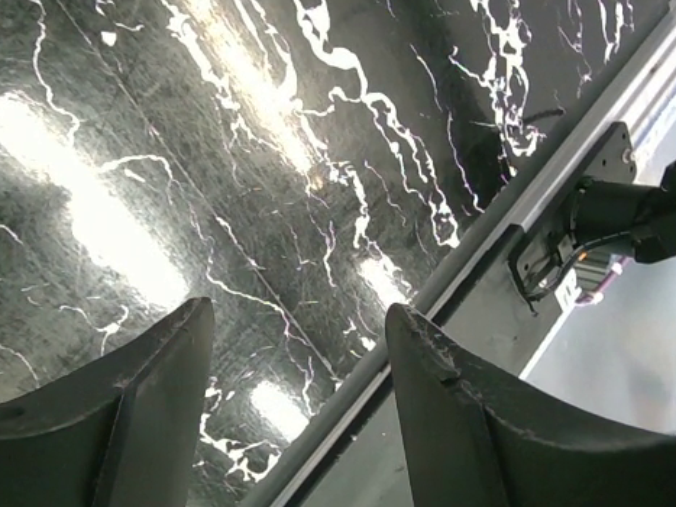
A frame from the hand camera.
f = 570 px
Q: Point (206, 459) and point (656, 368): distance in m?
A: I'd say 0.611 m.
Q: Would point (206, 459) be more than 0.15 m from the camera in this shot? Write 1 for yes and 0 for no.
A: 1
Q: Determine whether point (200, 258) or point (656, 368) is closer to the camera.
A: I'd say point (200, 258).
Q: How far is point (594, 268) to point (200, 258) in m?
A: About 0.421 m, straight-line.
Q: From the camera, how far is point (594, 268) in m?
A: Roughly 0.569 m.
